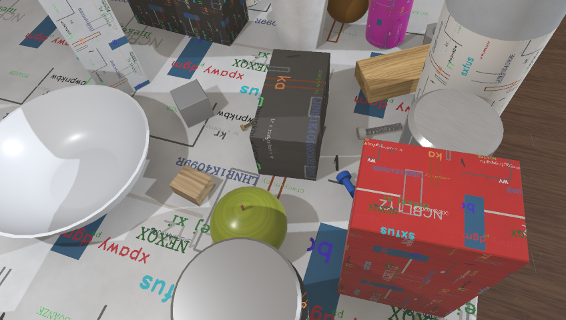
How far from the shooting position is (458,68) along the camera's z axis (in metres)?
0.324

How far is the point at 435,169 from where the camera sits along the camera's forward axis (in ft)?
0.746

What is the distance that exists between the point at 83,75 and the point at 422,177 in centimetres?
48.7

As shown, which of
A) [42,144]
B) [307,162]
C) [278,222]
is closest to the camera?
[278,222]

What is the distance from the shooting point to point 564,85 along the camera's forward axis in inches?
48.31

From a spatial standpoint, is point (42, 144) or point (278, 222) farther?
point (42, 144)

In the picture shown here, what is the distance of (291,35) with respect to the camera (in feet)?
1.601

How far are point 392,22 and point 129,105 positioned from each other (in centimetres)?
33.0

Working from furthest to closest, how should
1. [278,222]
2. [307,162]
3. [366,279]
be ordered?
[307,162], [278,222], [366,279]

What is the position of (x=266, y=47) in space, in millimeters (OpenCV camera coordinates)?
(-23, -159, 530)

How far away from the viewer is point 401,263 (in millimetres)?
241

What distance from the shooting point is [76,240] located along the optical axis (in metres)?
0.392

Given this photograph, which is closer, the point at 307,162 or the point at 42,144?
the point at 307,162

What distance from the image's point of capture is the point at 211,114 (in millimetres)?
463

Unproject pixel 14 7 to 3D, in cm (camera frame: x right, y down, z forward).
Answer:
(-44.8, -25.6, 62.9)

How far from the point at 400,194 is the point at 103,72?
15.41 inches

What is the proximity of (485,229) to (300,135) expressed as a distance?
186 mm

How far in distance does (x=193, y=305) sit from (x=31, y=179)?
1.082ft

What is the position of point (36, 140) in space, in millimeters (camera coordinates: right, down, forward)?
(-286, -23, 437)

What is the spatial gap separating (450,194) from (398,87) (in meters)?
0.257

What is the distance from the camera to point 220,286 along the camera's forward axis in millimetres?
204

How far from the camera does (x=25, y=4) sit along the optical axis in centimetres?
63.0
